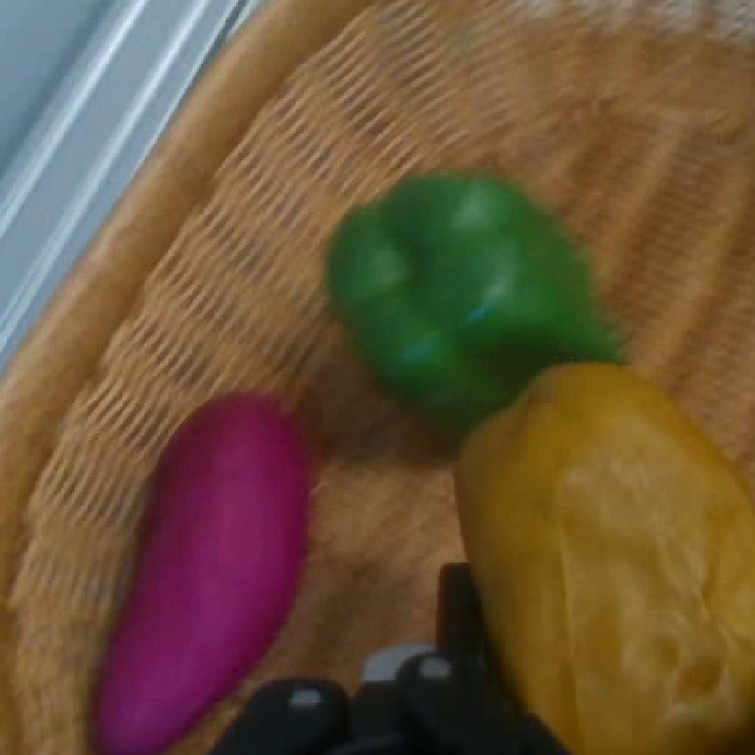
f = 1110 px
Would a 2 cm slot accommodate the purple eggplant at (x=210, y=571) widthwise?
No.
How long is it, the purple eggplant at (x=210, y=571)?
Approx. 10.5 cm.
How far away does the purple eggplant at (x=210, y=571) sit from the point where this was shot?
Approx. 29.9 cm.
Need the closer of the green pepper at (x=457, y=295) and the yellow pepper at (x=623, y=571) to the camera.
The yellow pepper.
